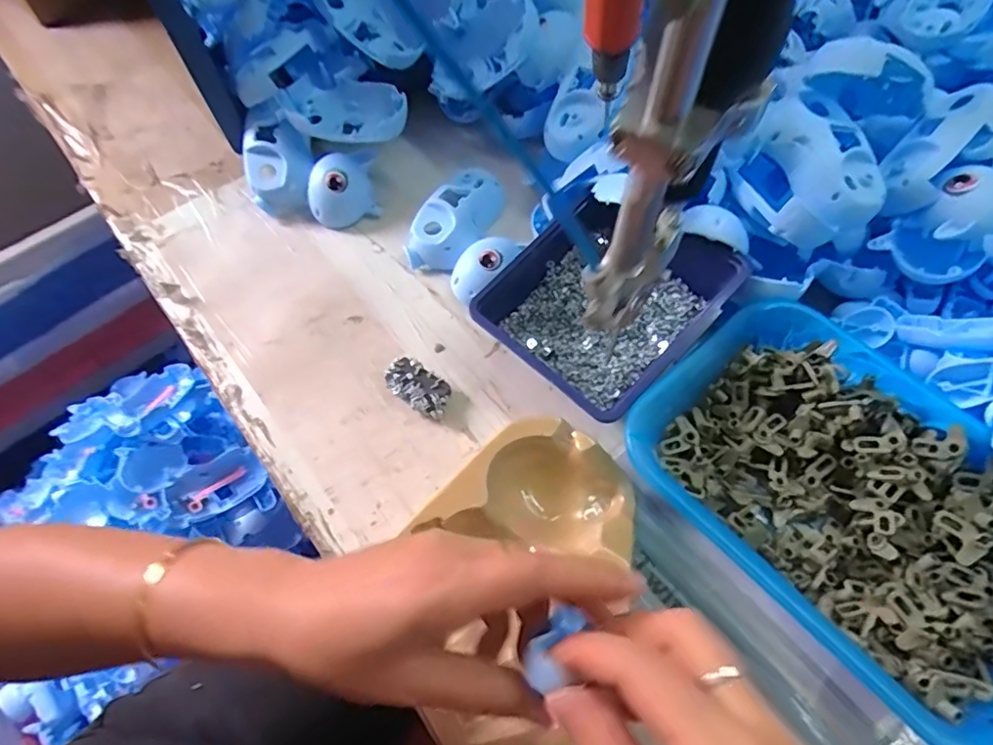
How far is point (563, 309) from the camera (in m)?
0.408
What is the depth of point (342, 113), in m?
0.523
